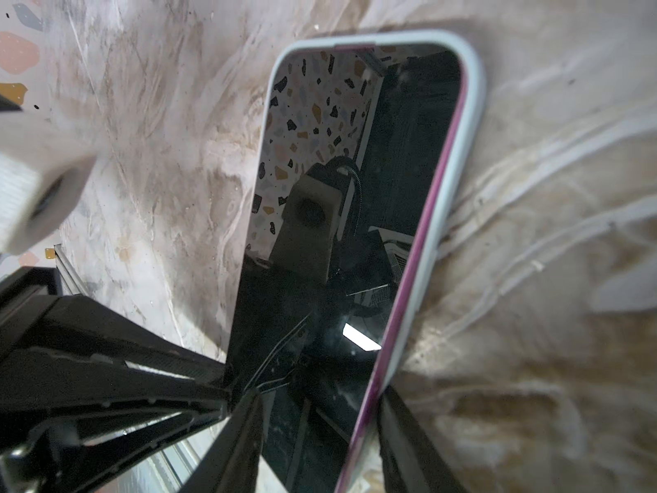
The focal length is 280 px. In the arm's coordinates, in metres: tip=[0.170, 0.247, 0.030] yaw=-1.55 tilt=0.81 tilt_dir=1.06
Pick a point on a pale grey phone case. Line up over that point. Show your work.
Pale grey phone case: pixel (464, 120)
Going straight down, the gripper lands at: (333, 391)
Gap right in the picture ≈ 0.039 m
Gap up in the picture ≈ 0.082 m
Picture right, in the arm's axes = (cos(yaw), sin(yaw)) = (cos(-1.55), sin(-1.55)) = (0.021, -1.000)
Picture up, in the arm's axes = (-sin(yaw), cos(yaw)) = (1.000, 0.021)
Move = gap right × picture right + gap up × picture up = 0.039 × (0.021, -1.000) + 0.082 × (1.000, 0.021) = (0.083, -0.037) m
Goal = tip + move = (0.170, 0.247) + (0.083, -0.037) = (0.253, 0.210) m
Length of the move = √(0.083² + (-0.037)²) = 0.091 m
Lined up already (within 0.02 m)? 0.091 ≥ 0.02, so no
